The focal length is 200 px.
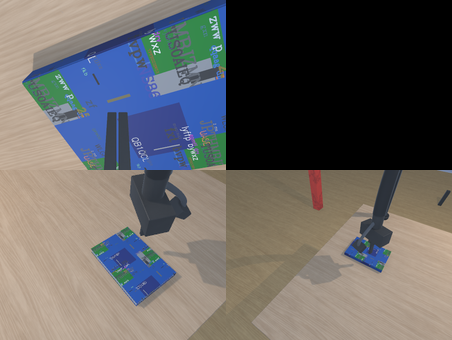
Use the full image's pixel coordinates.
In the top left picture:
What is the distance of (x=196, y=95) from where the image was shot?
16.0 centimetres

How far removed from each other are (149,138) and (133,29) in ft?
0.335

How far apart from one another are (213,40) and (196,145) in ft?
0.336

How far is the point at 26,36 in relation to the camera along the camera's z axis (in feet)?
0.574

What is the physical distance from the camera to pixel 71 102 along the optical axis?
0.180 m

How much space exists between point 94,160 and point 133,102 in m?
0.091

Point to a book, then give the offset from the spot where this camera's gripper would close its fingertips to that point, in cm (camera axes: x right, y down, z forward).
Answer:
(168, 90), offset (4.2, -1.7, 5.6)

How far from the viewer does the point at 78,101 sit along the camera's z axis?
0.586 feet

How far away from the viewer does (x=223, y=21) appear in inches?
5.07

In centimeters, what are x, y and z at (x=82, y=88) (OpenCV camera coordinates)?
(-2.6, 0.3, 17.1)

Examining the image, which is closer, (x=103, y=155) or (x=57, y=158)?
(x=103, y=155)

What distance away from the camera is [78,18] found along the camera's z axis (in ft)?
0.529

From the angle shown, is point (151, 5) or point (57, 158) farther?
point (57, 158)

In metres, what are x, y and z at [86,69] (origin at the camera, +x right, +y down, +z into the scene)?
(-0.021, -0.012, 0.161)

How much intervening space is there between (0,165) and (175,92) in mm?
264

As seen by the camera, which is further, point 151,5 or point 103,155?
point 103,155

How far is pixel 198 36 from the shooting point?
13.6cm

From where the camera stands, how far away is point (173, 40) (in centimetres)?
13.9
